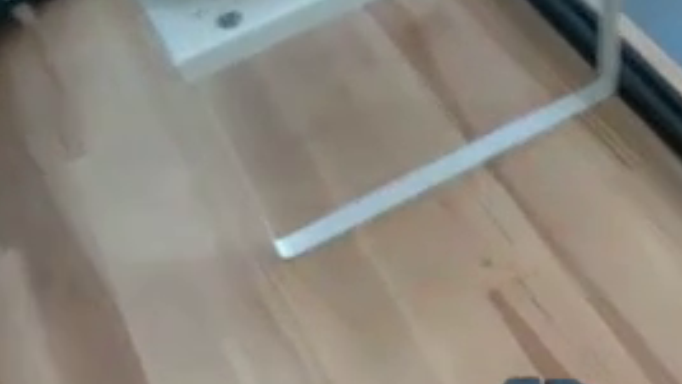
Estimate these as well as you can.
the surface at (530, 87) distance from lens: 52 centimetres.
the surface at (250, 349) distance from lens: 45 centimetres.
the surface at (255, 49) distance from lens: 37 centimetres.
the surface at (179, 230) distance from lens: 51 centimetres.
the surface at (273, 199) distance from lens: 51 centimetres.
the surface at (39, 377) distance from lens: 47 centimetres.
